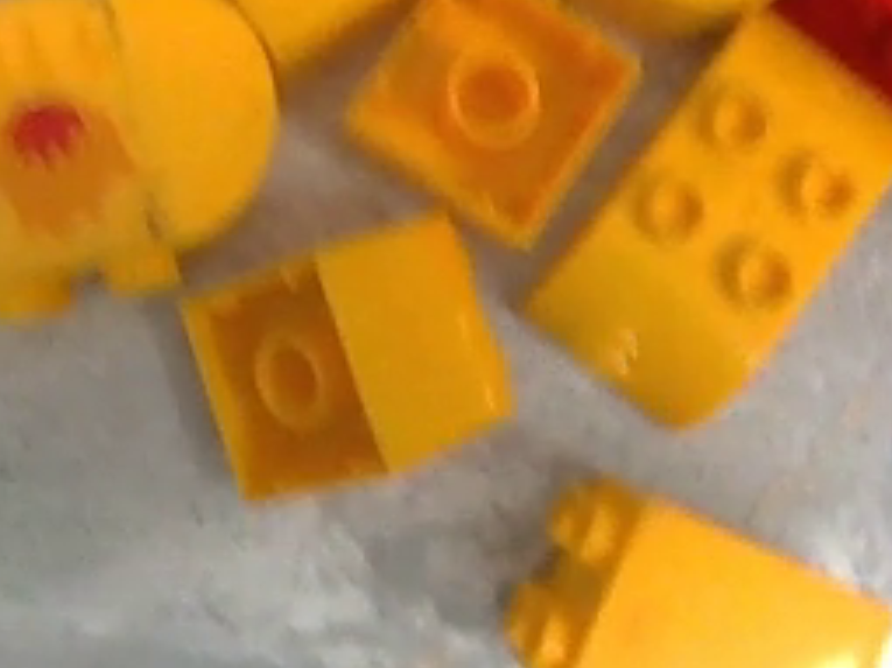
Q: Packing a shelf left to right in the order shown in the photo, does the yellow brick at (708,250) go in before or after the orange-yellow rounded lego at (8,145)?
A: after
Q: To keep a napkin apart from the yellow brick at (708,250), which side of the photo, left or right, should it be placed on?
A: left
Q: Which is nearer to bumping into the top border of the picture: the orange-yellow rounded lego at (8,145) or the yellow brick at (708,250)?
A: the orange-yellow rounded lego
